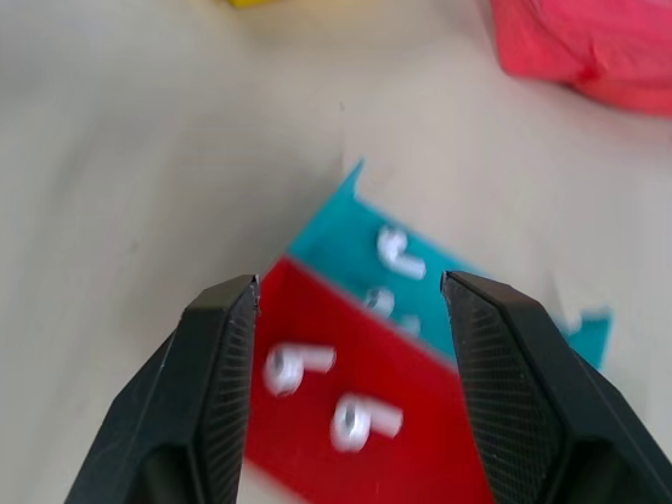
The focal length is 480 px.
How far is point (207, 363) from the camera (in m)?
0.066
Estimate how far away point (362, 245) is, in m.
0.250
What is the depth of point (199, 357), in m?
0.067
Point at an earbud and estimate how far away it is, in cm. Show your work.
Location: (393, 241)
Edge pixels: (381, 228), (412, 277)
Size in pixels = √((412 − 381)² + (277 − 228)²) = 58 px
True size ≈ 3.0 cm
Distance = focal length × true size ÷ size in pixels = 480 × 3.0 ÷ 58 = 24.8 cm
